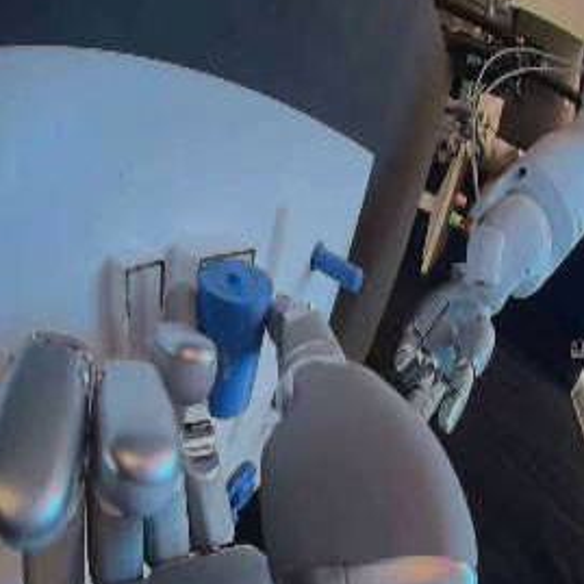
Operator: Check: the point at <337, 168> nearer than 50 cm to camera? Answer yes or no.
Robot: yes
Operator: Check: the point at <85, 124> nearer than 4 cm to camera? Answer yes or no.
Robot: no
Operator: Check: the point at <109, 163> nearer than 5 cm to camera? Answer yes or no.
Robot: no
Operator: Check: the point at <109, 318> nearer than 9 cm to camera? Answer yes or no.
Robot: no
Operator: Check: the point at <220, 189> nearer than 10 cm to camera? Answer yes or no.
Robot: no
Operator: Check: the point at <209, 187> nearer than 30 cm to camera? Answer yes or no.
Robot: yes
